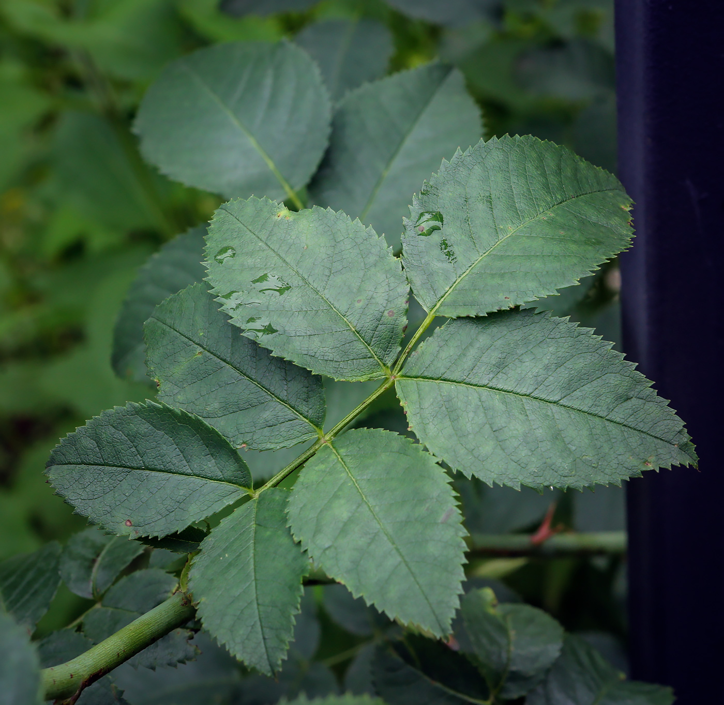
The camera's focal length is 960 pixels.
Q: Need the green leaflet near column 537, row 405's length. (in cm)
A: 5.0
Q: How wide does the green leaflet near column 537, row 405 measure? (in cm)
A: 2.9
Q: What is the depth value of the green leaflet near column 537, row 405? (in cm)
A: 16.2
